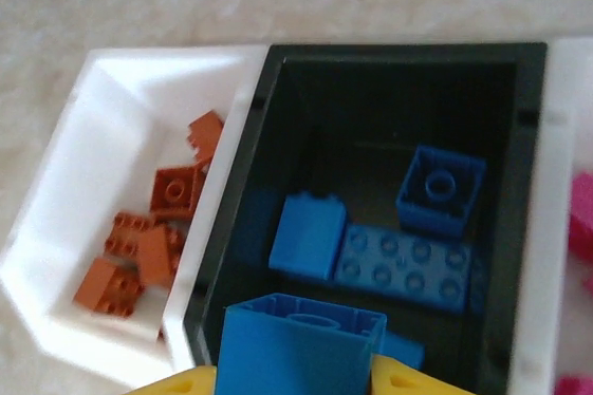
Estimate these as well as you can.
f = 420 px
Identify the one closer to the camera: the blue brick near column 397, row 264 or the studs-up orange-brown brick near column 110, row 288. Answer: It's the blue brick.
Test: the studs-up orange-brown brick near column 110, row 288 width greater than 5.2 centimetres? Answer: nope
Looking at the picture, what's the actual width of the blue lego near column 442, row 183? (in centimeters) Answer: Around 3.2 centimetres, I'd say.
